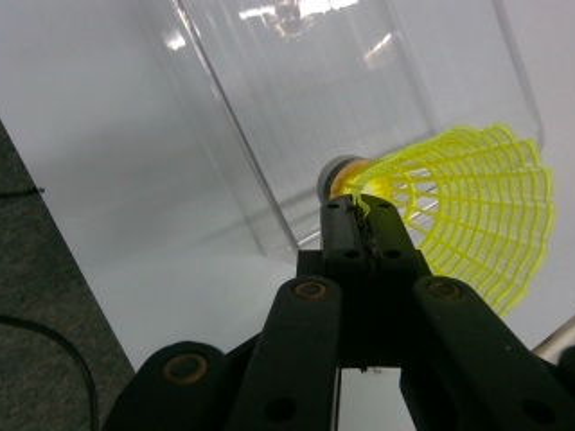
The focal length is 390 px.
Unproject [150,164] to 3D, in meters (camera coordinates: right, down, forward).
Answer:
(-0.073, -0.028, 0.217)

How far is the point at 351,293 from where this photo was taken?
85 mm

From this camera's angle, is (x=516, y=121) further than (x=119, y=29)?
Yes

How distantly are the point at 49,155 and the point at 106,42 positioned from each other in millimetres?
65

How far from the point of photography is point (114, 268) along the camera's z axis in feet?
0.703

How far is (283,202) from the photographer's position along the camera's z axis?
239 mm

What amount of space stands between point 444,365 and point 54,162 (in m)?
0.208

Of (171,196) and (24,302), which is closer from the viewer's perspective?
(171,196)

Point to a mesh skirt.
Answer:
[477,211]

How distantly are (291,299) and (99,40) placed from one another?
0.196 metres

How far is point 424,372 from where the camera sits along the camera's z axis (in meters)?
0.073

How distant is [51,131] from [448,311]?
20.8cm

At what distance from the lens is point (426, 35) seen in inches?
10.45

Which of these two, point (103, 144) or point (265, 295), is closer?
point (103, 144)

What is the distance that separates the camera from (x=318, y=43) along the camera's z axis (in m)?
0.242

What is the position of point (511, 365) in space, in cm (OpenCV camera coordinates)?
(3.2, 2.2, 5.4)

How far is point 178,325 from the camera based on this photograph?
22.5cm

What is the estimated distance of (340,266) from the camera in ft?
0.279
